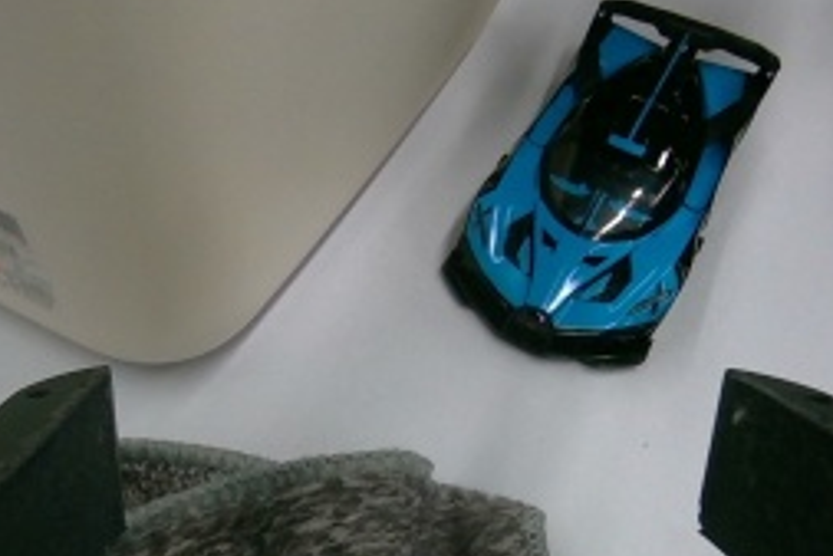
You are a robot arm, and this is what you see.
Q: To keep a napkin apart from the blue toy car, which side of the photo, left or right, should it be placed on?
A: Left.
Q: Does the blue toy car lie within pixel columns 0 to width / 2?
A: No.
